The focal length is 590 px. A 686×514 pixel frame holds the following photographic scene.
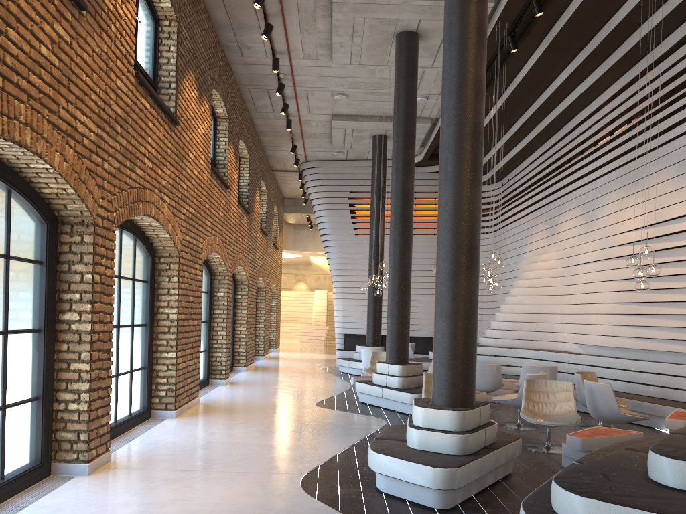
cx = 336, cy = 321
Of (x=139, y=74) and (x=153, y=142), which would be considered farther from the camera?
(x=153, y=142)

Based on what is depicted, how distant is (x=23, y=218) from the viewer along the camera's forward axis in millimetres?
4650

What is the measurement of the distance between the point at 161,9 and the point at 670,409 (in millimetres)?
8422

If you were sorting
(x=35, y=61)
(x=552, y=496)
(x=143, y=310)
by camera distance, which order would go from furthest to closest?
1. (x=143, y=310)
2. (x=35, y=61)
3. (x=552, y=496)

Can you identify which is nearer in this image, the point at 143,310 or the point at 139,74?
the point at 139,74

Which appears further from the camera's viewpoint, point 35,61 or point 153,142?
point 153,142

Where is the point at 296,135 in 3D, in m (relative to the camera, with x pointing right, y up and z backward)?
(-1.04, 4.86, -15.47)

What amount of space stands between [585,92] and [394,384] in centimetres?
602

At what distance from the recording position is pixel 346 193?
17.9 m

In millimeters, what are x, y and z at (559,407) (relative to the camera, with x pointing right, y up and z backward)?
(2622, -1017, -6948)

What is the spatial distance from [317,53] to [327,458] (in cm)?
769

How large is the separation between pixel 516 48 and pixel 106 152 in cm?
689

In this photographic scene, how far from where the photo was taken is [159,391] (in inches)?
314

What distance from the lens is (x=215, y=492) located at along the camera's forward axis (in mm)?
4747

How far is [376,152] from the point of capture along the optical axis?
13519 mm

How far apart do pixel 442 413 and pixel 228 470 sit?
80.4 inches

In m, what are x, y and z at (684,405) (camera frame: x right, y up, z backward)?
(4.74, -1.16, -8.04)

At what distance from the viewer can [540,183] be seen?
1304cm

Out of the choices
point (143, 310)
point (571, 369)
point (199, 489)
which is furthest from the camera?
point (571, 369)

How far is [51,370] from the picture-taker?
16.7 ft

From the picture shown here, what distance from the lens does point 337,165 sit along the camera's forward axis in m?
17.8

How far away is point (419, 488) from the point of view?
459cm

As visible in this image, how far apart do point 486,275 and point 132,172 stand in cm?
531
